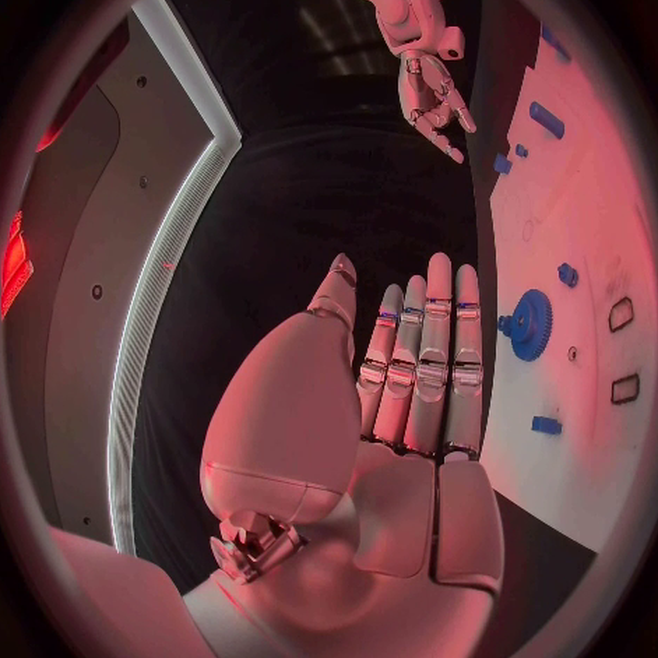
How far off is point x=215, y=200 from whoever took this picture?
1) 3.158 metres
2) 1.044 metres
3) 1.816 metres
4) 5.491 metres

2)

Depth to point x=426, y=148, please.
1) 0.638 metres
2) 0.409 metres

1)

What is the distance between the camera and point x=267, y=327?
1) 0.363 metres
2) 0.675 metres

2)

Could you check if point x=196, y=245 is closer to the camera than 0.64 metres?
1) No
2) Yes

1)

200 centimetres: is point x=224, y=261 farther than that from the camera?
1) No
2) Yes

1)

